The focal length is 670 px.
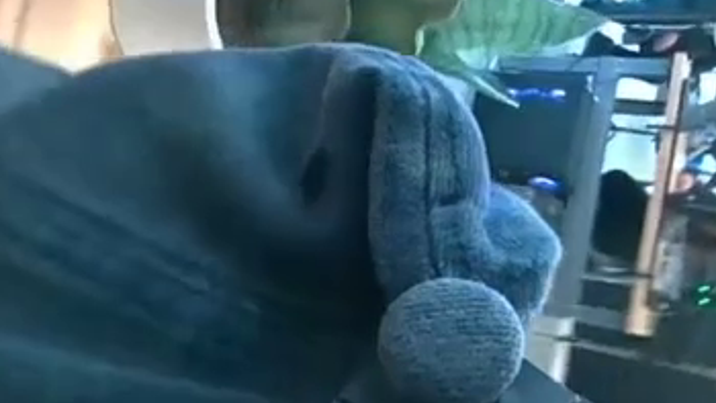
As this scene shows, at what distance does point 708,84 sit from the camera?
281.0cm

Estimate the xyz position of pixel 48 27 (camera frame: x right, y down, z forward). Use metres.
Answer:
(-0.164, -0.092, 0.357)

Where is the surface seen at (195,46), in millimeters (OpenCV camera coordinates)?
(-84, -80, 349)

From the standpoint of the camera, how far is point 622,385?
2294mm

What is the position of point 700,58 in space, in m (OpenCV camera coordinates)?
(1.413, -0.589, 2.709)

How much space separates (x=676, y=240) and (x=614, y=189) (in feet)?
0.89

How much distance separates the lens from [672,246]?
6.878ft

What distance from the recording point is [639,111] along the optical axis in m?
2.30

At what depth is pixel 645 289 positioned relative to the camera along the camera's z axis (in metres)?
2.04

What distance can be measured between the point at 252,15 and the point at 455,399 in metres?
0.32

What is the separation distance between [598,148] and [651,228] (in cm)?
40.0

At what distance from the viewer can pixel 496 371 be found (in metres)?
0.07

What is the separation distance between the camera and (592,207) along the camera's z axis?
7.270ft

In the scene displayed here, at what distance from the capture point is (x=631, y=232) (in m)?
2.22

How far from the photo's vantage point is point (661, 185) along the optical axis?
2.03 m
